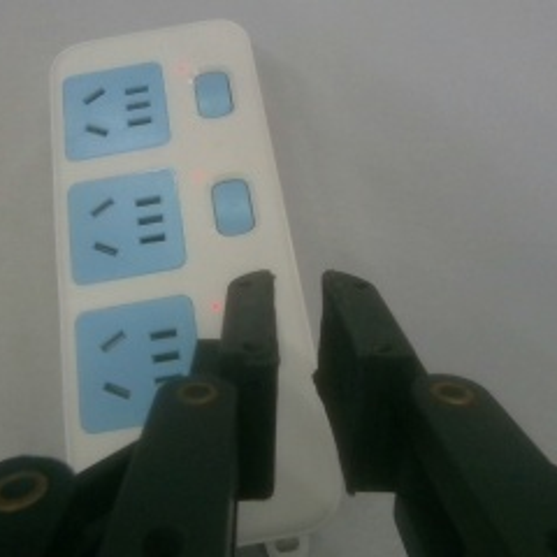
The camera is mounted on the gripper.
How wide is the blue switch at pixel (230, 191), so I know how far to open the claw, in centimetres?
1.1 cm.
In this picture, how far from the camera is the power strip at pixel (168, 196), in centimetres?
15.4 cm.
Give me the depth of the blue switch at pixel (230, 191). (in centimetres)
15.4 cm.
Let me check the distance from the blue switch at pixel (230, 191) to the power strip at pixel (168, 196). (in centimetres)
1.9 cm.
